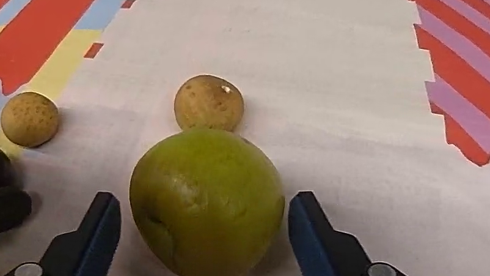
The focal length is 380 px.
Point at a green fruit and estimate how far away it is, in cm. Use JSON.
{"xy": [206, 197], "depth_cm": 9.6}
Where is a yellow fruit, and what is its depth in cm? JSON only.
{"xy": [30, 117], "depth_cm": 15.5}
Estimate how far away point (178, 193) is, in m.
0.098
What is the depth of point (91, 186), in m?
0.151
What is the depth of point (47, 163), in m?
0.160
